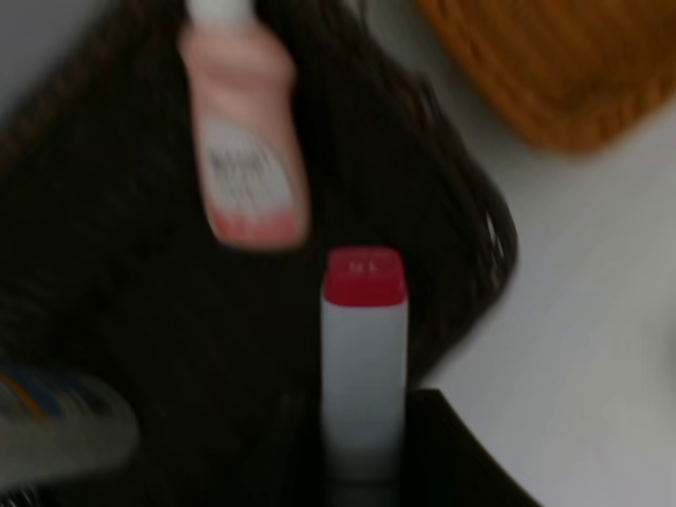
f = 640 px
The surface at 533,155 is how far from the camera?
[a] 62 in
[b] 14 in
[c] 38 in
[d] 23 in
[b] 14 in
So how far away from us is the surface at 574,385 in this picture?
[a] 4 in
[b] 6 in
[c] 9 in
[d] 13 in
[d] 13 in
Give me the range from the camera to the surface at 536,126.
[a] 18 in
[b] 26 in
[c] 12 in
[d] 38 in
[c] 12 in
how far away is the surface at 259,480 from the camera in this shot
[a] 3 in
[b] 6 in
[a] 3 in
